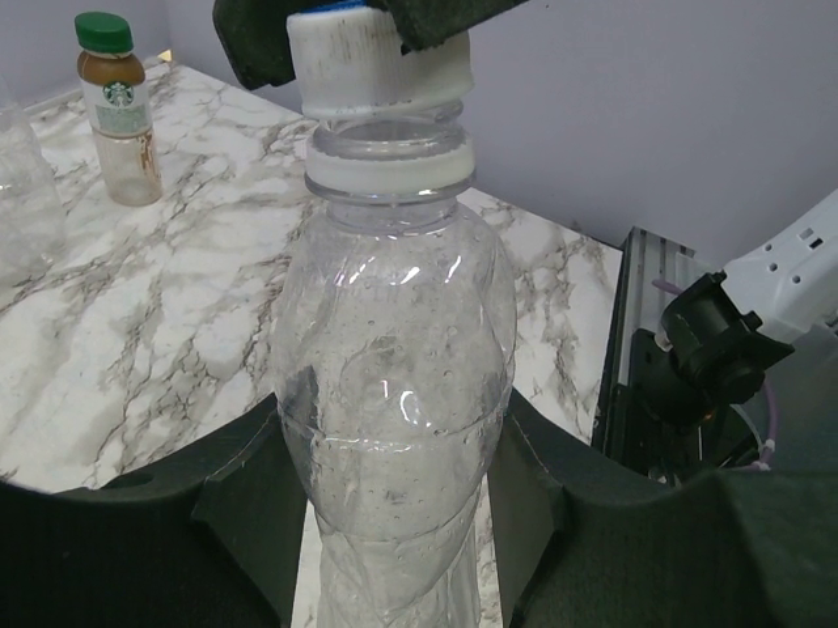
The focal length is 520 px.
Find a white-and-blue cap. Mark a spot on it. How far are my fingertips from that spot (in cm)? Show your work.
Where the fingertips would meet: pixel (399, 385), depth ≈ 14.9 cm
White-and-blue cap: pixel (377, 63), depth ≈ 7.6 cm
Forward = object depth - fingertip depth = 7.6 - 14.9 = -7.3 cm
Right of the fingertips ≈ 0.0 cm
Down from the fingertips ≈ -5.7 cm
Total distance = √(forward² + right² + down²) = √((-7.3)² + 0.0² + (-5.7)²) = 9.3 cm
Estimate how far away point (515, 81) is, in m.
0.648
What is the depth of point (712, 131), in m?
0.610
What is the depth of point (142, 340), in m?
0.426
